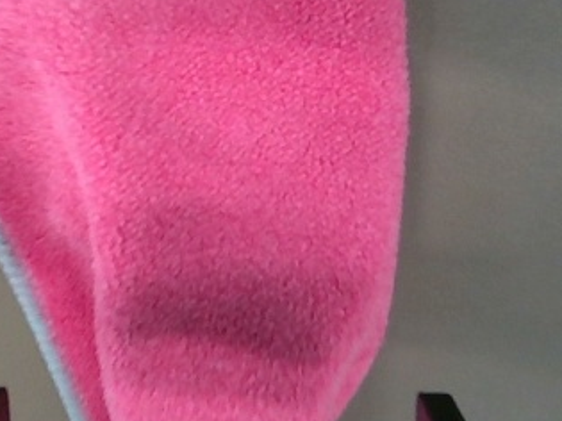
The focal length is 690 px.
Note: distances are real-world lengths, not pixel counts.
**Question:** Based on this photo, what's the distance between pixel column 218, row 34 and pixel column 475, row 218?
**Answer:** ~94mm.

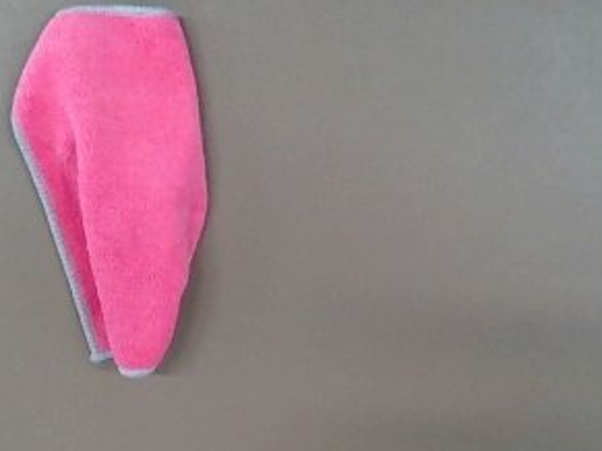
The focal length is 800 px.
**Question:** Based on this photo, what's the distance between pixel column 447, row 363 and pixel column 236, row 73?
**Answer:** ~258mm.

